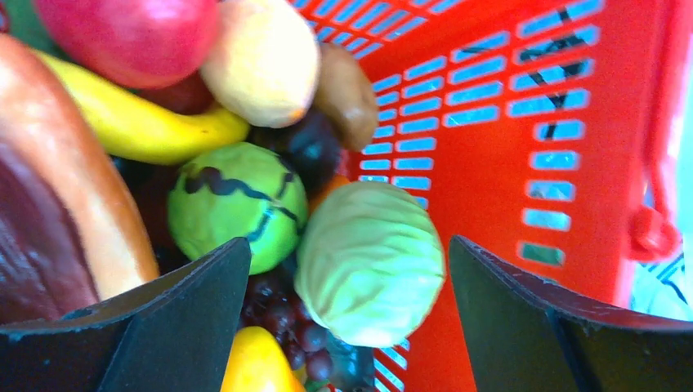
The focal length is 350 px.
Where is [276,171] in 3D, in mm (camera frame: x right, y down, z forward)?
(-42, -15, 198)

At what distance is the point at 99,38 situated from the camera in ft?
0.494

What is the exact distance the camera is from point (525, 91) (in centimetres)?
19.6

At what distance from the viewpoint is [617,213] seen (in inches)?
6.18

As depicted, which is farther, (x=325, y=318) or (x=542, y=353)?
(x=325, y=318)

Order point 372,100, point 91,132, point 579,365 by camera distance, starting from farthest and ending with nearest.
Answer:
point 372,100
point 91,132
point 579,365

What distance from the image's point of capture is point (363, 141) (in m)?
0.271

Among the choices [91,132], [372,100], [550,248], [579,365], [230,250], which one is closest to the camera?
[579,365]

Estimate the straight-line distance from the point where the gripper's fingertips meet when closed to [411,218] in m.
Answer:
0.054

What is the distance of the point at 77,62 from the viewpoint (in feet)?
0.532

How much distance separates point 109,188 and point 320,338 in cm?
15.9

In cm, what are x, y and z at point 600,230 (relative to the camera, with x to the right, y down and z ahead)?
(11.5, 1.6, 16.2)

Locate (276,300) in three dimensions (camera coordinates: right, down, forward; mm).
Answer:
(-50, 68, 232)

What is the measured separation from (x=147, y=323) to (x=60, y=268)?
0.397ft

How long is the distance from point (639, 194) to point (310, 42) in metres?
0.190

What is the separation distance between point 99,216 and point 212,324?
0.088 metres

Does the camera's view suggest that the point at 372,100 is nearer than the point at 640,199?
No

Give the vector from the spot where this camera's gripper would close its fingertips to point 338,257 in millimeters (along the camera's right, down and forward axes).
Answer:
(-5, 13, 32)

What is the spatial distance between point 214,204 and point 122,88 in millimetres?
73

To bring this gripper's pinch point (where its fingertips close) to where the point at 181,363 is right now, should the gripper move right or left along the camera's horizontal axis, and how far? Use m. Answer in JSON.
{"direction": "left", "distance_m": 0.041}

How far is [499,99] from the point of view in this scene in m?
0.210

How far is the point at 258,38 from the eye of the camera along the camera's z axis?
0.631 feet

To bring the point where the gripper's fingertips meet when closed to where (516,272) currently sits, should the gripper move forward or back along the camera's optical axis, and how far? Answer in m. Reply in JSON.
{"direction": "back", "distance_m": 0.050}

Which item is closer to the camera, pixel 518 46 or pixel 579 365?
pixel 579 365

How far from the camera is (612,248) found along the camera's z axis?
15.8 cm

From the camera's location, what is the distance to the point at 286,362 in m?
0.213

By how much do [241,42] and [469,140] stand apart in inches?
5.81
